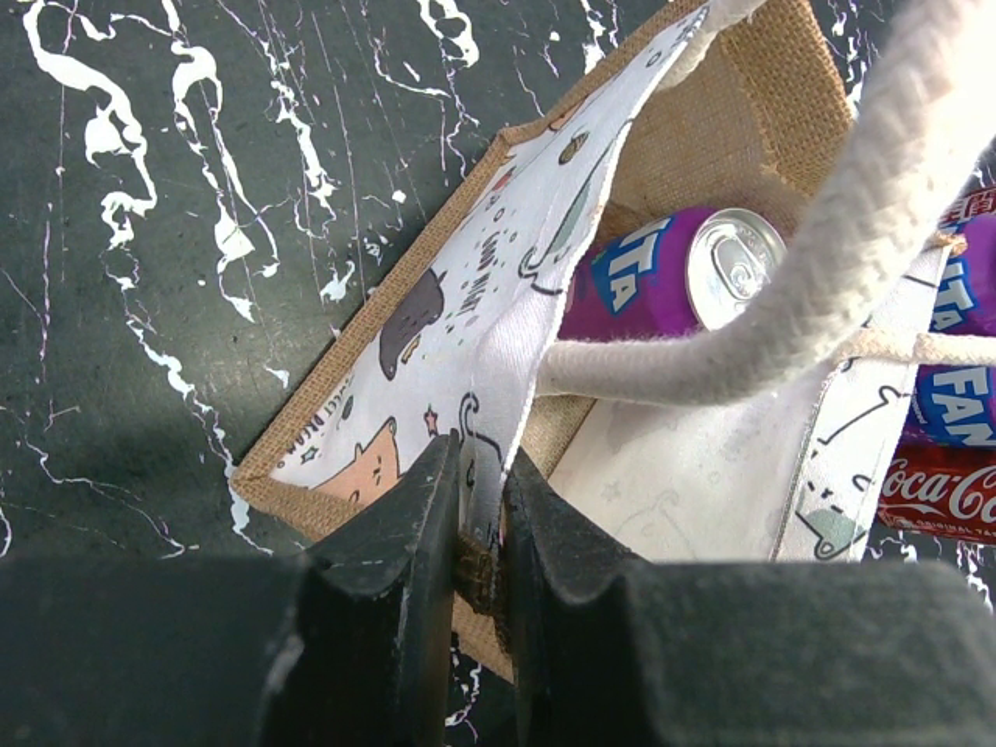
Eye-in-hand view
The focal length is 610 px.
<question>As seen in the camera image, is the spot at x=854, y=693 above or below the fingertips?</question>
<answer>below</answer>
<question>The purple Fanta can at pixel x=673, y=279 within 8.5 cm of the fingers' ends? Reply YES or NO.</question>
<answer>NO</answer>
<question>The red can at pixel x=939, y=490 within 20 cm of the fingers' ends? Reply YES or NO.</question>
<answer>NO</answer>
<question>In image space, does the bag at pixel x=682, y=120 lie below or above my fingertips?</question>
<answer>above</answer>
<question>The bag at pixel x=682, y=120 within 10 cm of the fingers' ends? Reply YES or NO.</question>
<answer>NO</answer>
